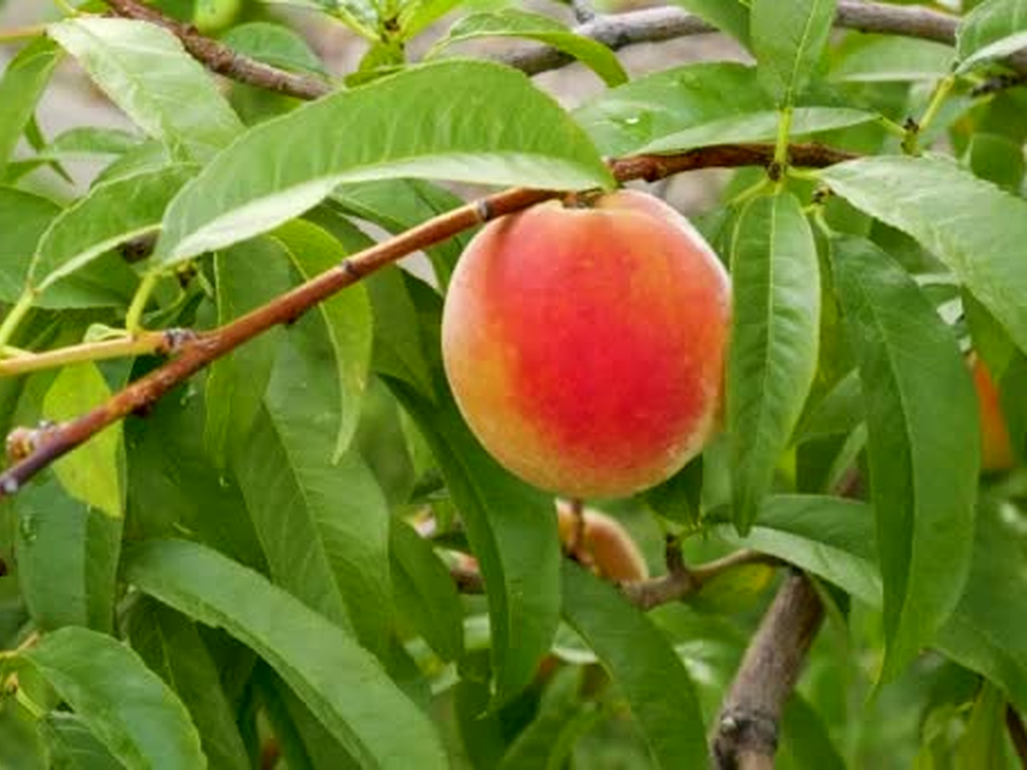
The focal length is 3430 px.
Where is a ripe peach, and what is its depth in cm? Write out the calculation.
Pixel: (588, 343)
Edges: (586, 496), (595, 199)
Apparent size = sqrt((595 - 586)**2 + (496 - 199)**2) = 297 px
Actual size ~ 7.2 cm
Depth = focal length * actual size / apparent size = 3430 * 7.2 / 297 = 83.2 cm
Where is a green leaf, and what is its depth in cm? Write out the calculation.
Pixel: (381, 147)
Edges: (174, 201), (561, 111)
Apparent size = sqrt((561 - 174)**2 + (201 - 111)**2) = 397 px
Actual size ~ 9.1 cm
Depth = focal length * actual size / apparent size = 3430 * 9.1 / 397 = 78.6 cm
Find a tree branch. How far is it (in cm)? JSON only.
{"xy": [192, 363], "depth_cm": 80.1}
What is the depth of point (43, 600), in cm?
88.9
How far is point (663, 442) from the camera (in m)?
0.836
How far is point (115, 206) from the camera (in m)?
0.804
